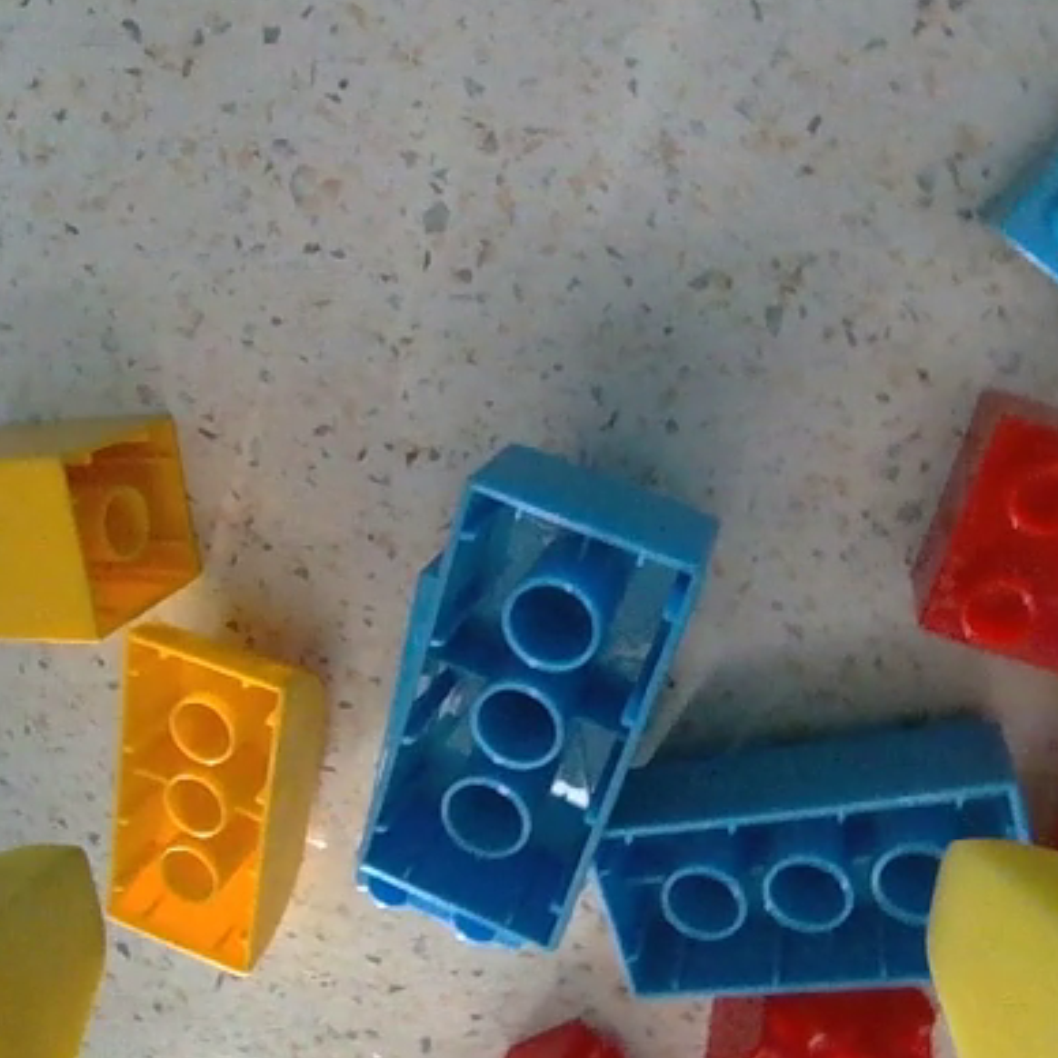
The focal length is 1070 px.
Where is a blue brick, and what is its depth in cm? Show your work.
Position in the image: (762, 871)
Opposite edges: (797, 745), (831, 988)
Span in the image = √((831 − 797)² + (988 − 745)²) = 245 px
Real span ≈ 3.6 cm
Distance from the camera = focal length × real span / span in the image = 1070 × 3.6 / 245 = 15.7 cm
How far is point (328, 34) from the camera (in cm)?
16.5
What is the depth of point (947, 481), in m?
0.157
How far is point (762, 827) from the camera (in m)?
0.165
